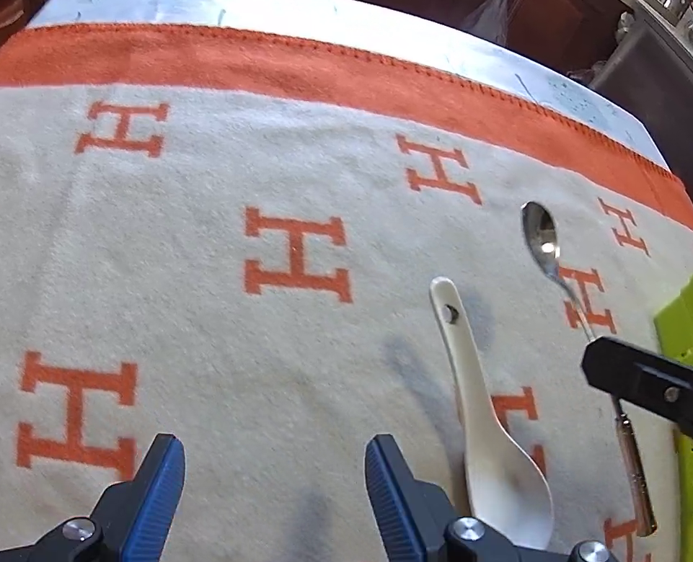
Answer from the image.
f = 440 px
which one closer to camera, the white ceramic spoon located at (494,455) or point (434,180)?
white ceramic spoon located at (494,455)
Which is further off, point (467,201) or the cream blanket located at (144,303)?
point (467,201)
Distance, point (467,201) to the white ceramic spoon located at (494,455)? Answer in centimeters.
13.7
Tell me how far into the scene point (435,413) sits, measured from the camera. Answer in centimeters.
17.3
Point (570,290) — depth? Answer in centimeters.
23.6
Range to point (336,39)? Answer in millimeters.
299
